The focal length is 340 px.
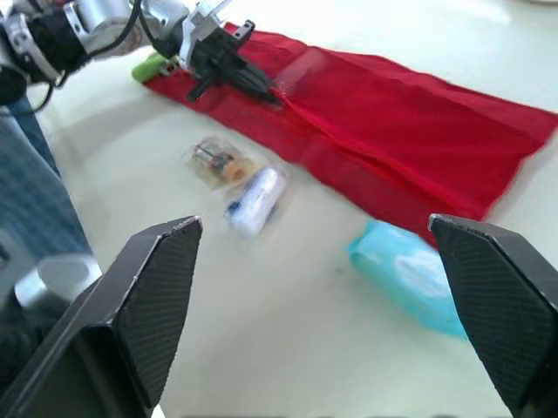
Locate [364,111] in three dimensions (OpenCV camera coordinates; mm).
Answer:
(89, -104, 362)

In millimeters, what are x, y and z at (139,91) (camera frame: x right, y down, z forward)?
(-203, -170, 493)

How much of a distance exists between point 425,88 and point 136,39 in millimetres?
335

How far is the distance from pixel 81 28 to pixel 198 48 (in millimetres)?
126

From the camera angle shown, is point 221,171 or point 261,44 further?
point 261,44

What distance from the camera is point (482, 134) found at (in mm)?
312

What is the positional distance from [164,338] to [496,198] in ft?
0.920

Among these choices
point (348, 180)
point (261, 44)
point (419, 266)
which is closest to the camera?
point (419, 266)

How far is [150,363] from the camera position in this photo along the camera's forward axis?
0.215 feet

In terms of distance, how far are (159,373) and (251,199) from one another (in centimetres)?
22.6

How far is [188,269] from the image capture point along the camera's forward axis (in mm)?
90

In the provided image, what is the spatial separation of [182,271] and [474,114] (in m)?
0.342

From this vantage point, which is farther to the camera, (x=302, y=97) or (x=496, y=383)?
(x=302, y=97)

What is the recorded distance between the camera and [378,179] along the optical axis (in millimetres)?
303

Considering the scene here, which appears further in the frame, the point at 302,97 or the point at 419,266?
the point at 302,97

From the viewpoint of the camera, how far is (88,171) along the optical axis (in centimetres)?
40.6

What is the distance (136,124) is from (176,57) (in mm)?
100

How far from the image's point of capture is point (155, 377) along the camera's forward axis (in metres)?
0.068

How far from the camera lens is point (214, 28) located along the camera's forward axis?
376 mm

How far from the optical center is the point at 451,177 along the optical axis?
28.8 centimetres

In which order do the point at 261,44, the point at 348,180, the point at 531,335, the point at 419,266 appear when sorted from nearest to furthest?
the point at 531,335 < the point at 419,266 < the point at 348,180 < the point at 261,44

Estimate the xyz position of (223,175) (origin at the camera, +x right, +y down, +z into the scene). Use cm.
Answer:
(-5.6, -3.3, 33.9)

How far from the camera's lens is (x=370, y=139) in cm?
33.4
